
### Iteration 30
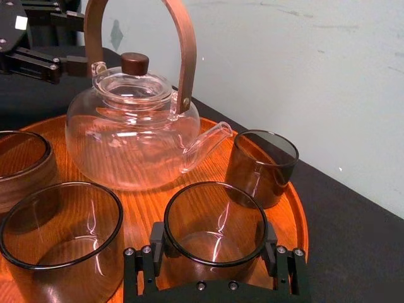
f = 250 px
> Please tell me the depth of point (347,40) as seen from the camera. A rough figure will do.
About 29 centimetres
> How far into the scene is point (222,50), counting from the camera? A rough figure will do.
About 43 centimetres
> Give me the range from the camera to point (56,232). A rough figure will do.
About 19 centimetres
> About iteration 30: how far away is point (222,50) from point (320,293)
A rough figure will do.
About 38 centimetres
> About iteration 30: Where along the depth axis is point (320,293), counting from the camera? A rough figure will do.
About 20 centimetres

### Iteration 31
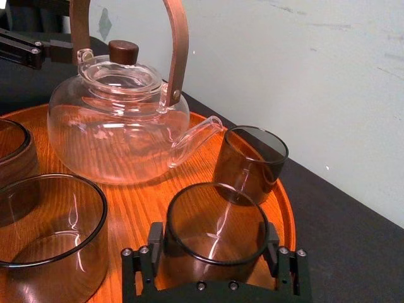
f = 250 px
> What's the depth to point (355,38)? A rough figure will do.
About 28 centimetres
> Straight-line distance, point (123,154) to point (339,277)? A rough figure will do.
About 22 centimetres
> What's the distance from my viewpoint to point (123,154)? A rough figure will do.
About 22 centimetres
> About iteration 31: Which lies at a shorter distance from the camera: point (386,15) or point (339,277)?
Point (339,277)
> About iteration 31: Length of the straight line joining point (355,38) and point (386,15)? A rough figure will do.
About 3 centimetres
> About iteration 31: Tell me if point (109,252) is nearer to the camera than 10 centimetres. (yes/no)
No
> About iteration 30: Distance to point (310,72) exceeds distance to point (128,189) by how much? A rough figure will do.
About 8 centimetres
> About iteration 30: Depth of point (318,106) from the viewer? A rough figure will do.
About 33 centimetres
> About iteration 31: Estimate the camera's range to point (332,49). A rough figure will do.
About 30 centimetres
